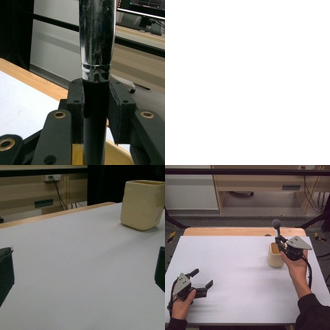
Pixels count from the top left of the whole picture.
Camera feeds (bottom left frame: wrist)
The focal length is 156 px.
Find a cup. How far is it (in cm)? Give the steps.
Pixel: (144, 203)
Edges: (122, 201), (163, 208)
Size in pixels = sqrt((163 - 122)^2 + (208 - 201)^2) = 42 px
True size ≈ 9.9 cm
Depth = focal length * true size / size in pixels = 156 * 9.9 / 42 = 36.8 cm
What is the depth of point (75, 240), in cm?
33.8
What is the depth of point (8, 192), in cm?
133.8
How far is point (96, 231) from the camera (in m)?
0.380
